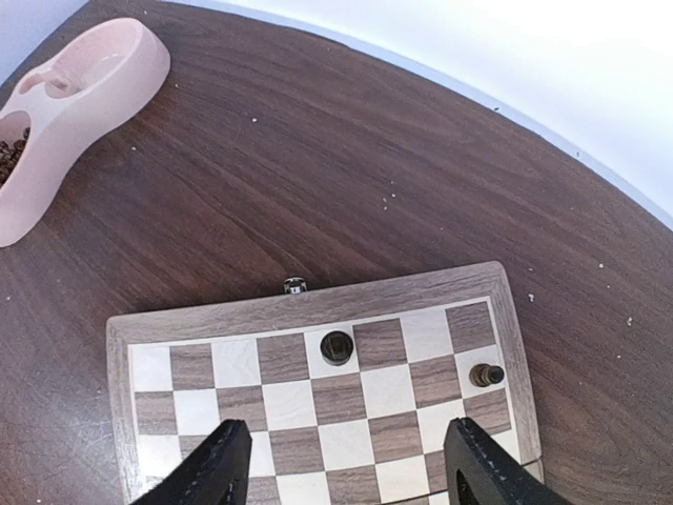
Operator: How far must the end effector move forward until its tips are level with the pink double bowl located at (82, 94)?
Robot: 234mm
Operator: From the tips of the fingers, how far forward along the approach axis is the board located at (351, 431)?
Robot: 74mm
Operator: Should the end effector go left or right so it's aligned with the pink double bowl located at (82, 94)?
Robot: left
Operator: For the board located at (351, 431), what's the left/right correction for the gripper?
Robot: 4mm to the right
